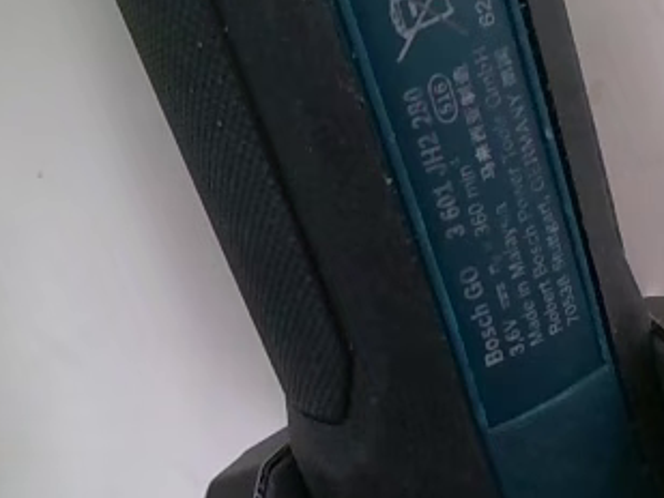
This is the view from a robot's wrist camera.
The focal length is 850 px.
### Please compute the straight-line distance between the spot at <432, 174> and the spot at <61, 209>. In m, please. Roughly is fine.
Estimated: 0.06 m.

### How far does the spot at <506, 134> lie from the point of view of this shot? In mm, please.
It's roughly 65 mm from the lens.

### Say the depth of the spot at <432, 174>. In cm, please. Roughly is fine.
Close to 6 cm.

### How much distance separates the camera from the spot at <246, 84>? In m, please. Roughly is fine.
Around 0.06 m.

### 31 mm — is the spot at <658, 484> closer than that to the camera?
No.

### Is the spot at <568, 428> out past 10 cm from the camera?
No.

